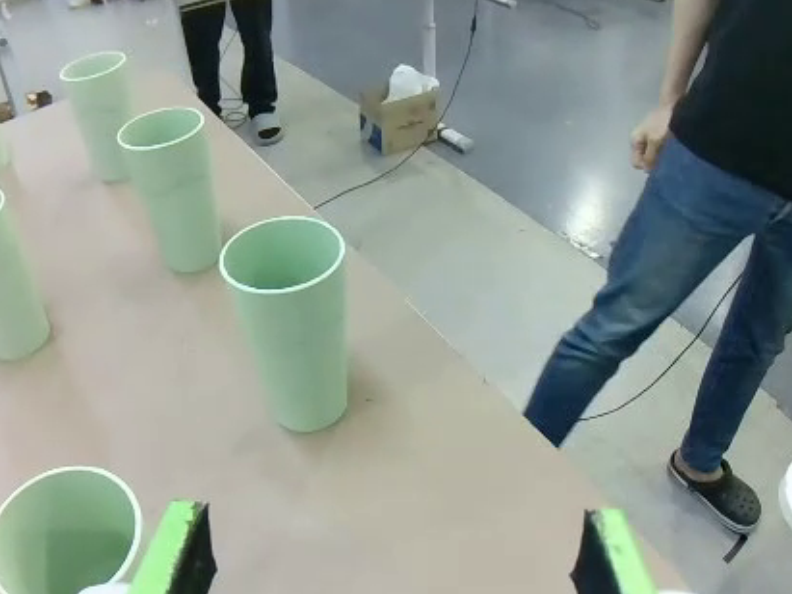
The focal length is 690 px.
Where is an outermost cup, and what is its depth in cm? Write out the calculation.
Position in the image: (280, 253)
Edges: (281, 218), (285, 427)
Span in the image = √((285 - 281)² + (427 - 218)²) = 209 px
Actual span ≈ 17.0 cm
Depth = focal length · actual span / span in the image = 690 · 17.0 / 209 = 56.1 cm
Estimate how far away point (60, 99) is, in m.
3.399
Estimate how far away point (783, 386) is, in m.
1.687
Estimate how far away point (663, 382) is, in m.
1.741
